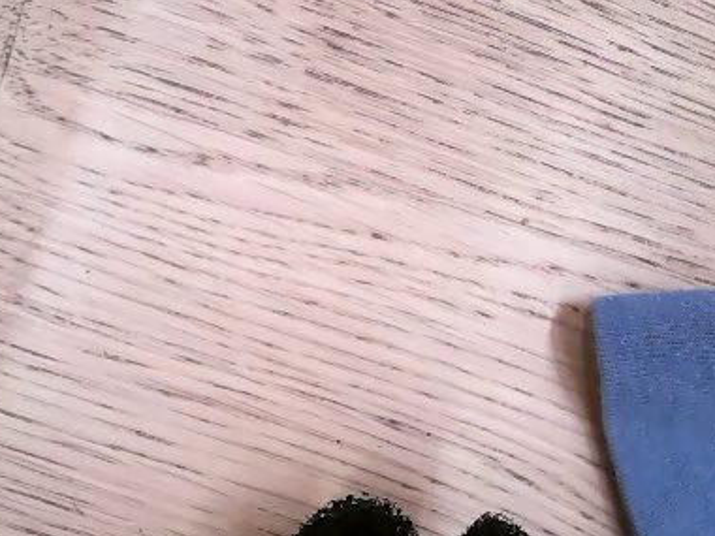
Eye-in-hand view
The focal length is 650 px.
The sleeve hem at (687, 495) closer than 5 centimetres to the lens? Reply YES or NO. NO
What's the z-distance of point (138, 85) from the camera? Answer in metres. 0.115 metres
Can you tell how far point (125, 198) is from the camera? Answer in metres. 0.113 metres
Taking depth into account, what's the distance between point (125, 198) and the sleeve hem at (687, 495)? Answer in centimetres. 11.1 centimetres
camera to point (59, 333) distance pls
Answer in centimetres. 11.1 centimetres
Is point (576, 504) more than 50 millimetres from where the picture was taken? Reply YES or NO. YES
